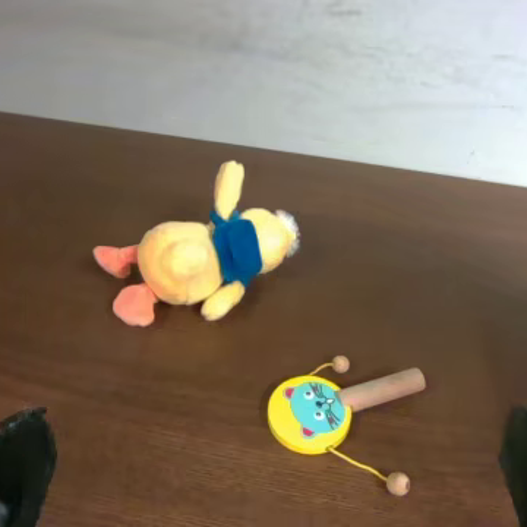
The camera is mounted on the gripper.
L/R offset to the wooden handle from the tips? A rough figure will do. Don't use digits.
right: six centimetres
What's the left-right separation from the fingertips to the yellow cat-face rattle drum? A rough figure will do. Don't use digits.
right: two centimetres
How far is the yellow cat-face rattle drum beyond where the jaws currently end, along the gripper axis? A rough figure will do. Don't use digits.
fifteen centimetres
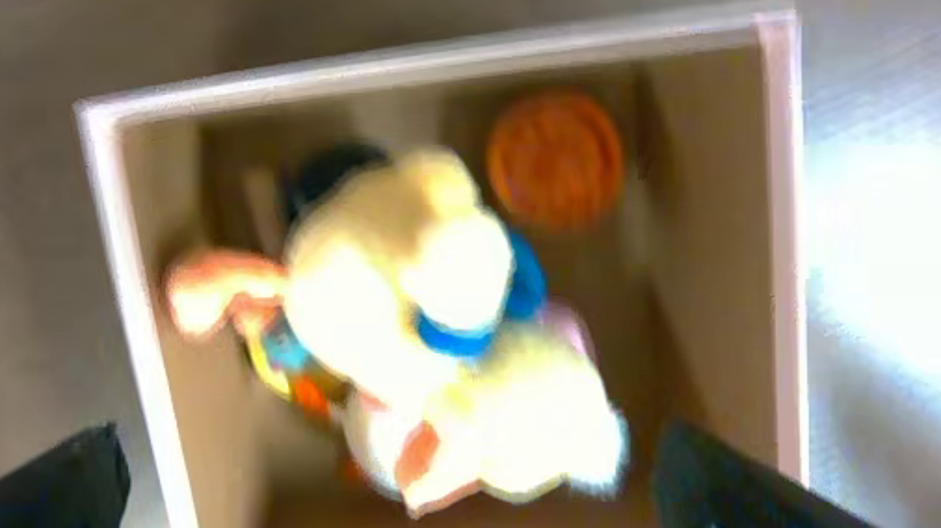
L/R offset to the container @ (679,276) from the tips? A rough figure will do. Don't use digits.
right: eleven centimetres
How far is the container beyond where the jaws currently end, along the gripper axis? A rough figure will do. Don't use digits.
thirteen centimetres
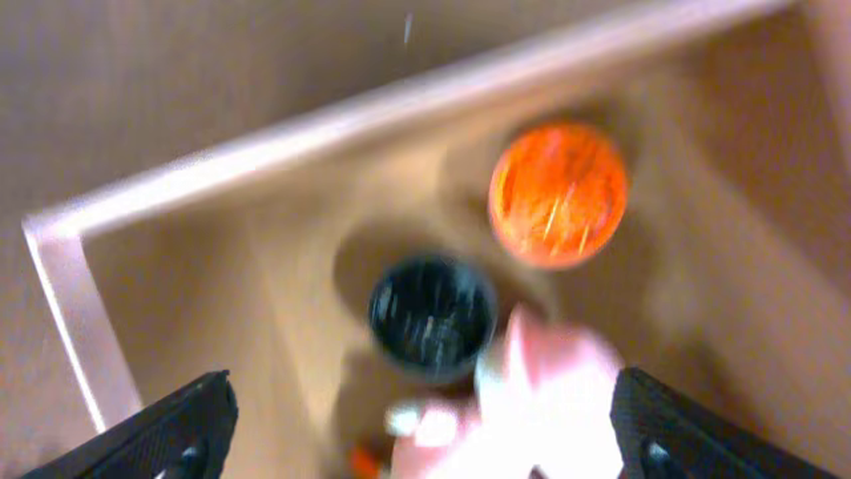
L/R offset to the orange spoked wheel-like toy from the tips? A rough figure will do. Don't use digits.
right: five centimetres
How far is the orange spoked wheel-like toy beyond where the jaws currently end, along the gripper axis? A rough figure will do. Don't use digits.
eight centimetres
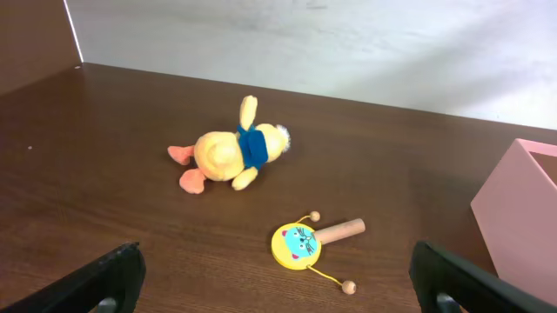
L/R offset to the yellow cat-face rattle drum from the tips? A rough figure will do. Don't use digits.
right: two centimetres
How far is the wooden handle beyond where the jaws currently end, along the gripper axis? A rough figure will do. Don't use digits.
sixteen centimetres
